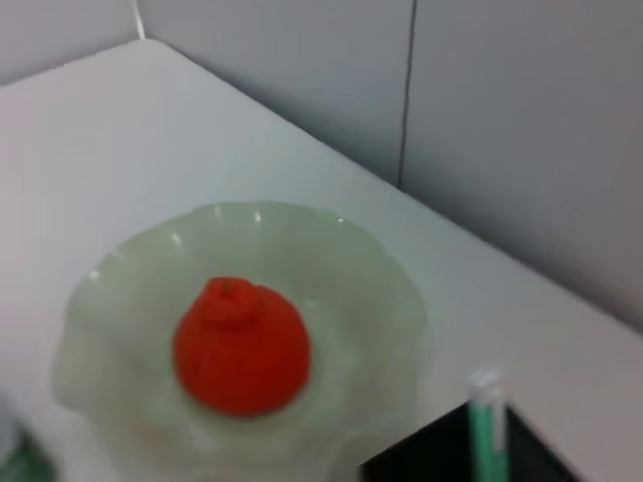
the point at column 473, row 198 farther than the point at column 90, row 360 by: 14.7 cm.
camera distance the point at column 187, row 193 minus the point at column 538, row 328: 11.9 cm.
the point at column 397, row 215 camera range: 51.0 cm.
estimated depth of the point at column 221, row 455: 35.8 cm.
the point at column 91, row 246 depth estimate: 49.1 cm.
